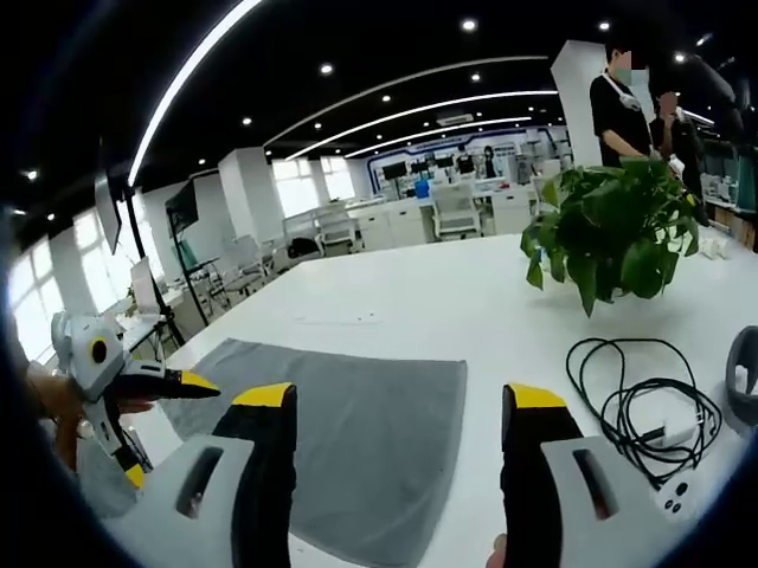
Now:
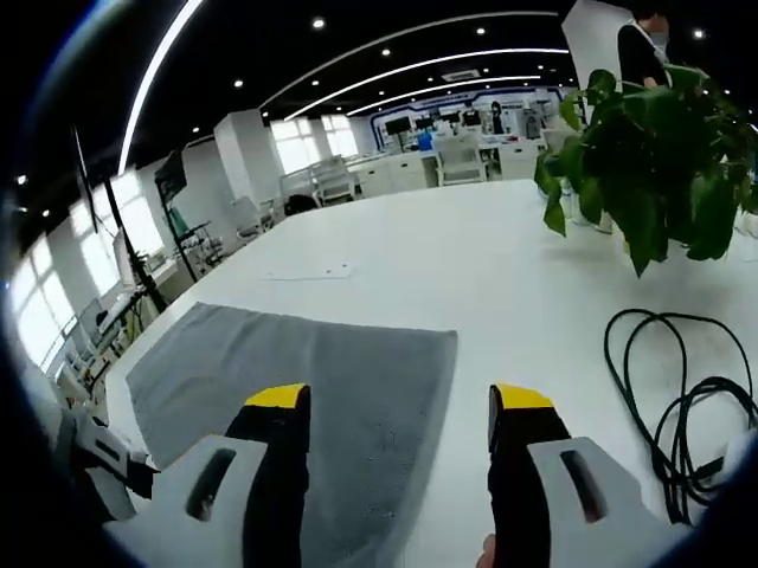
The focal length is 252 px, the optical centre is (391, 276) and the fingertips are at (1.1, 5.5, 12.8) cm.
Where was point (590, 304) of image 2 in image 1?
[557, 337]
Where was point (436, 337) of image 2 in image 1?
[451, 366]
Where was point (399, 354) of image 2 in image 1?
[427, 378]
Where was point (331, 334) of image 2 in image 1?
[367, 366]
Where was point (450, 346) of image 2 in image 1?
[462, 372]
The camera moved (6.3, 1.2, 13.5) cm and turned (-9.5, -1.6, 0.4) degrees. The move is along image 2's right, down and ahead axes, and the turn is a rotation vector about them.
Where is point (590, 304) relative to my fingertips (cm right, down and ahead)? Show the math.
Match in image 1: (557, 337)
Lens distortion: too large to triangulate
Depth by eye ≈ 23.4 cm
Right of the camera ≈ 24.1 cm
Down from the camera ≈ 3.4 cm
Offset = (right, down, depth) - fingertips = (24.1, 3.4, 23.4) - (1.1, 5.5, 12.8) = (23.0, -2.1, 10.6) cm
If I closed now, would that point be between the fingertips? no
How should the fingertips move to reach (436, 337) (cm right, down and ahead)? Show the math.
Match in image 1: (451, 366)
Lens distortion: too large to triangulate
Depth by eye ≈ 27.3 cm
Right of the camera ≈ 5.0 cm
Down from the camera ≈ 6.8 cm
Offset = (right, down, depth) - fingertips = (5.0, 6.8, 27.3) - (1.1, 5.5, 12.8) = (3.9, 1.3, 14.5) cm
If I closed now, would that point be between the fingertips? no
